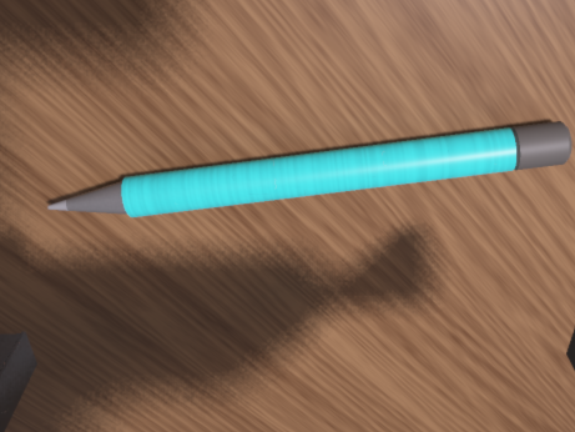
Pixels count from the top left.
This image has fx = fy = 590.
I need the actual distance from the marker located at (331, 171) to the point at (379, 412), not the on-screen one. In cm, please. Digits only.
Answer:
11.0
How much farther than the marker located at (331, 171) is the point at (216, 306) from the camera, in cm? Digits only.
Answer:
3.9
is the point at (414, 192) closer than 40 centimeters to the camera
(yes/no)
Answer:
yes
Find the distance between the point at (111, 333) and the camera. In cm, please. Digits only.
Answer:
20.4
Give me the range from the camera to the point at (379, 412). In cm, please. Digits only.
Answer:
22.2
Distance from the point at (111, 333) to the point at (477, 157), in cm? Digits only.
Answer:
13.3
What is the depth separation between the point at (228, 159) and the point at (353, 421), the farther of the two, in cm? Digits only.
Answer:
5.6
